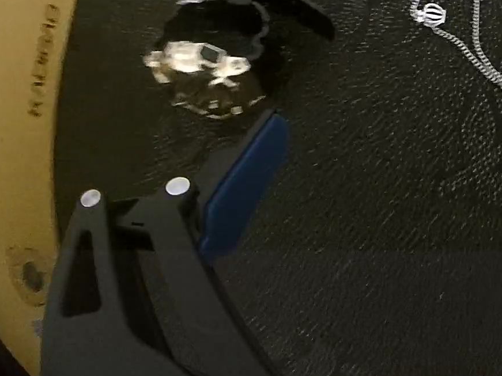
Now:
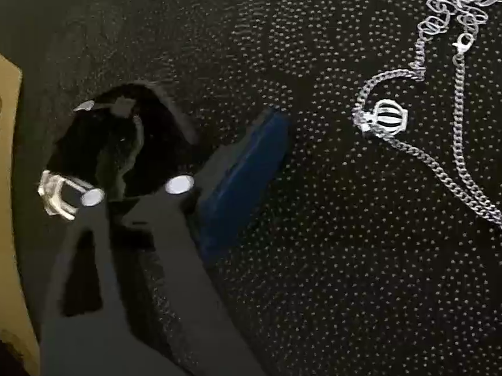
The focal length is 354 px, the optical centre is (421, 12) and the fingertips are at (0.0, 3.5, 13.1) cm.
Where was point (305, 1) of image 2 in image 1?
out of view
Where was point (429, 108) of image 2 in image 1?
[458, 12]
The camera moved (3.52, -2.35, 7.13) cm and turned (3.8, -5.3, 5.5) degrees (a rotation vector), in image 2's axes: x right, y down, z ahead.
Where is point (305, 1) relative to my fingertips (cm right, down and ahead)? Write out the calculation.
Same point in image 1: out of view, so can't triangulate
Depth by eye ≈ 14.2 cm
Right of the camera ≈ -4.8 cm
Down from the camera ≈ -0.5 cm
Offset = (right, down, depth) - fingertips = (-4.8, -0.5, 14.2) - (0.0, 3.5, 13.1) = (-4.8, -4.0, 1.1) cm
Between the fingers? no
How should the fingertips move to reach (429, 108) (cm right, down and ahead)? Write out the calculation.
Same point in image 1: (458, 12)
Lens distortion: small
With the camera's turn undone = (458, 12) rotated by (-3.8, 5.3, -5.5) degrees = (493, 30)
Parallax in y = 30 - 108 = -78 px
Pixels from centre = 30 - 12 = 18 px
Depth = (focal length × move down - pixels from centre × move ahead) / parallax = (354 × (-2.35) - 18 × 7.13) / (-78) = (-831.9 - 128.34) / (-78) = -960.24 / (-78) = 12.3 cm
Right of the camera = (x - centre x) × depth / focal length = (429 - 421) × 12.3 / 354 = 0.3 cm
Down from the camera = (y - centre y) × depth / focal length = (108 - 12) × 12.3 / 354 = 3.3 cm
Offset = (right, down, depth) - fingertips = (0.3, 3.3, 12.3) - (0.0, 3.5, 13.1) = (0.3, -0.2, -0.8) cm
Between the fingers? yes
